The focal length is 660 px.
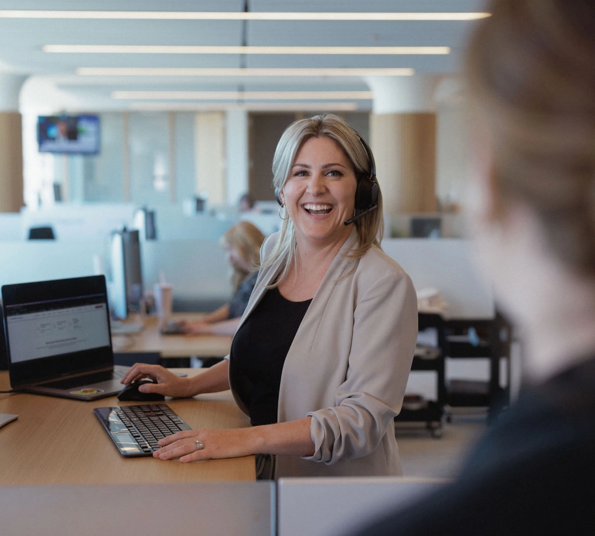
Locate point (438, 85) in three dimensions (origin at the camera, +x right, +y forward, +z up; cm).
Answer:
(203, 947, 263)

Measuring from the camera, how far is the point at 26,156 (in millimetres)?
13211

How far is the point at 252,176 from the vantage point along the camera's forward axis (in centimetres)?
1430

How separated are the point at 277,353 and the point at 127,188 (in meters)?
13.4

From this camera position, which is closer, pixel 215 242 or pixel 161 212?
pixel 215 242

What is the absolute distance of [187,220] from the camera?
6.73 meters

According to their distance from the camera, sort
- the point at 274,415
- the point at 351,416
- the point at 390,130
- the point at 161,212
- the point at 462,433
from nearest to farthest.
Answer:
the point at 351,416 → the point at 274,415 → the point at 462,433 → the point at 161,212 → the point at 390,130

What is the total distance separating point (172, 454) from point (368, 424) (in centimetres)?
39

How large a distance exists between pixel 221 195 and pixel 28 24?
312 inches

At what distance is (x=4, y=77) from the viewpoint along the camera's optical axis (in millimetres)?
9391

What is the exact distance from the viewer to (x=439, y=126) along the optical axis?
9.77 meters

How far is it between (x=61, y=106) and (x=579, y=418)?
576 inches

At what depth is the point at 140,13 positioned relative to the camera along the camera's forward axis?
589cm

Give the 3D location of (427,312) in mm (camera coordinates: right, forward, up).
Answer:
(856, 4332, -293)

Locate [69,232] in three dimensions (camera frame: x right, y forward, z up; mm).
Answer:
(-1902, 5484, 294)

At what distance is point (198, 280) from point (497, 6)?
154 inches

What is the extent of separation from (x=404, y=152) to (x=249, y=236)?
638 centimetres

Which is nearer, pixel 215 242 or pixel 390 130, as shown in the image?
pixel 215 242

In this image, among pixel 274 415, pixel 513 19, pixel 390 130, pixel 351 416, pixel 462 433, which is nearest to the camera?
pixel 513 19

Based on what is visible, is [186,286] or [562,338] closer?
[562,338]

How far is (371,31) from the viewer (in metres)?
6.53

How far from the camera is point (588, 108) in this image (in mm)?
375

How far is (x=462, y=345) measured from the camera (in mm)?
4758
